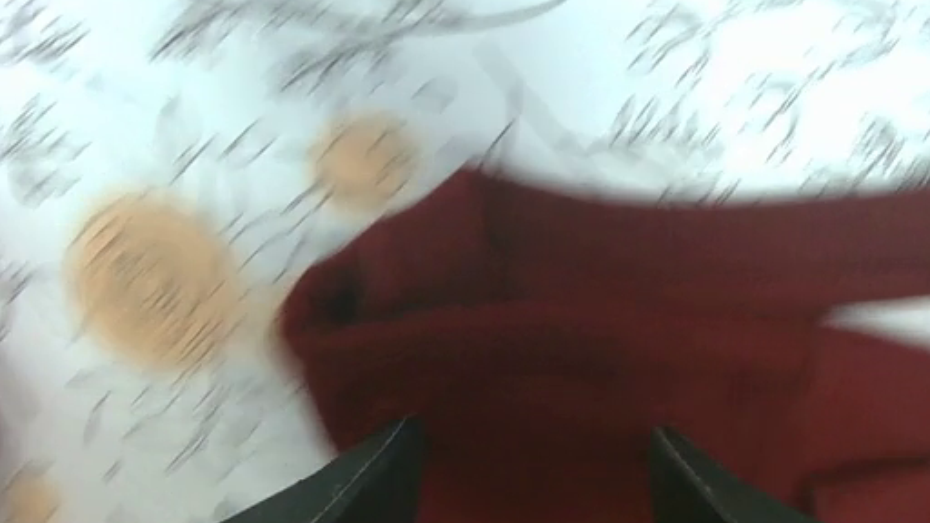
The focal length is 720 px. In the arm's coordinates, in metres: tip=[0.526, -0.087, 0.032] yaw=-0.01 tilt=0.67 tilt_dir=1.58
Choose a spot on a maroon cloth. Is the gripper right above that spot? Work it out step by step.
Maroon cloth: at (545, 324)
Going straight down, the gripper lands at: (528, 427)
Error right in the picture ≈ 0.004 m
Error up in the picture ≈ 0.023 m
Picture right, in the arm's axes = (cos(yaw), sin(yaw)) = (cos(-0.01), sin(-0.01)) = (1.000, -0.010)
Picture up, in the arm's axes = (-sin(yaw), cos(yaw)) = (0.010, 1.000)
Move = error right * picture right + error up * picture up = 0.004 * (1.000, -0.010) + 0.023 * (0.010, 1.000) = (0.004, 0.023) m
Goal = tip + move = (0.526, -0.087) + (0.004, 0.023) = (0.530, -0.064) m
Length of the move = sqrt(0.004^2 + 0.023^2) = 0.023 m
Lined up (within 0.02 m)? 0.023 >= 0.02, so no
